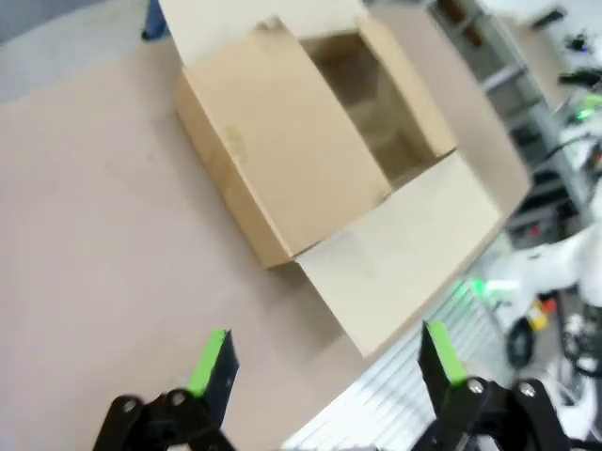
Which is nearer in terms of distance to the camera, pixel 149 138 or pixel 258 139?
pixel 258 139

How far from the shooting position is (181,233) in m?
0.398

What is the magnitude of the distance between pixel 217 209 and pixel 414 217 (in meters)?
0.253

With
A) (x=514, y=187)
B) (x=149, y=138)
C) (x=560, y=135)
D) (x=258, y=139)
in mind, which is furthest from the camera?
(x=560, y=135)

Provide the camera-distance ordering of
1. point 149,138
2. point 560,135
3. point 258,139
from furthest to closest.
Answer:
1. point 560,135
2. point 149,138
3. point 258,139

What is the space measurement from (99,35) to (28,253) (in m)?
1.396

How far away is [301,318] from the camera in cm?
44.7

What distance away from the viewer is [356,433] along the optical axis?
0.577 m

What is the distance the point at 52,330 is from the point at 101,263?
10.4 cm

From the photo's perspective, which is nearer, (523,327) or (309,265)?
(309,265)

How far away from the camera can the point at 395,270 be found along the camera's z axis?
0.391 metres

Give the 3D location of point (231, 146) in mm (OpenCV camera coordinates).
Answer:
(-78, -99, 332)

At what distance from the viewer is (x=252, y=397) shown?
0.400m

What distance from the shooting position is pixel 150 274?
0.374 m

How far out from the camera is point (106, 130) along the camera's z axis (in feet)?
1.227

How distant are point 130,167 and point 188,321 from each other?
0.206m

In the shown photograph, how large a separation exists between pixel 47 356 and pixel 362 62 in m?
0.679

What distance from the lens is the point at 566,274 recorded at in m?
0.620

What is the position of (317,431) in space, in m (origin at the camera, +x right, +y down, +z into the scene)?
(0.017, 0.345, 0.557)

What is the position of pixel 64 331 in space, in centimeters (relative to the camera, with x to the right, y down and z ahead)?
(-28.4, 10.3, 31.7)

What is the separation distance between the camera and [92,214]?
354 millimetres

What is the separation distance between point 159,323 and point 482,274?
2.505 feet

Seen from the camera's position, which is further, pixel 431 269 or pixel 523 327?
pixel 523 327
